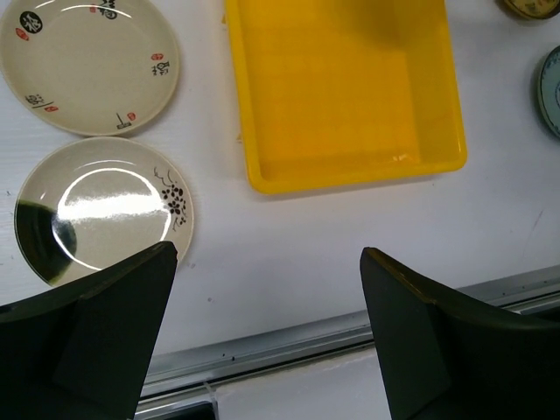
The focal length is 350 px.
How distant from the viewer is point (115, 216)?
328mm

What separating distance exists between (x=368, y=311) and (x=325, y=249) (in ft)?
0.831

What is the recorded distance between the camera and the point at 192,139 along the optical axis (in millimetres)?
351

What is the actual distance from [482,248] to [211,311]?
357mm

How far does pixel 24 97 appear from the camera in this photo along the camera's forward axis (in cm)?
30.4

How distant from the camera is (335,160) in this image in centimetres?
39.5

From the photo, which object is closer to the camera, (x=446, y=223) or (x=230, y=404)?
(x=230, y=404)

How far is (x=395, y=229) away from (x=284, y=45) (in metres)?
0.249

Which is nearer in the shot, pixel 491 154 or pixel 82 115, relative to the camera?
pixel 82 115

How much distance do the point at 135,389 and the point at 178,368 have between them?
26.0 cm

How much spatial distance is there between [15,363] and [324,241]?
34.0 centimetres

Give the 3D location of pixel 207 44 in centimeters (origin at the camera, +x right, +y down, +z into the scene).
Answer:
(-7.6, -17.8, 36.0)

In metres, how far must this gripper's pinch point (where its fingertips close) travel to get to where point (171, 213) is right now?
0.219

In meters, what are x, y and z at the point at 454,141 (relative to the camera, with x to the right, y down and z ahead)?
(0.193, -0.080, 0.378)

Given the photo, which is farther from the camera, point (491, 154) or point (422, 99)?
point (491, 154)

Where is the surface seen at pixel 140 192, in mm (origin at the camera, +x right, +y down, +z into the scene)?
(-137, -20, 335)

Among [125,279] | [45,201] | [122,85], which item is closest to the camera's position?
[125,279]

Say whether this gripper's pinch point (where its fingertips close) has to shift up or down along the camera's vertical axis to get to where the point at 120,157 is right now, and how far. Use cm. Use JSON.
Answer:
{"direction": "up", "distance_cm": 7.1}

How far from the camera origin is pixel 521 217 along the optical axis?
1.555 feet

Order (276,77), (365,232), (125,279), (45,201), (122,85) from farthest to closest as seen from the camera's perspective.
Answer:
(365,232), (276,77), (122,85), (45,201), (125,279)

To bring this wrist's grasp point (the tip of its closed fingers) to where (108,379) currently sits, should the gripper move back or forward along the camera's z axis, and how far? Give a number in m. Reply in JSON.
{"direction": "back", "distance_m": 0.055}

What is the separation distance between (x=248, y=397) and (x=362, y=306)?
15.9 centimetres

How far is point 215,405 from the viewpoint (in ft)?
1.125

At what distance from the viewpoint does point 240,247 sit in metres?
0.361

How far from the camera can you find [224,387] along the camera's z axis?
347 millimetres

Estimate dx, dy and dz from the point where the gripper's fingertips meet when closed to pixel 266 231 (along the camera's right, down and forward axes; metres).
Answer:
(-0.008, 0.003, 0.220)

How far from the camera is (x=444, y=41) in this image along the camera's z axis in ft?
1.229
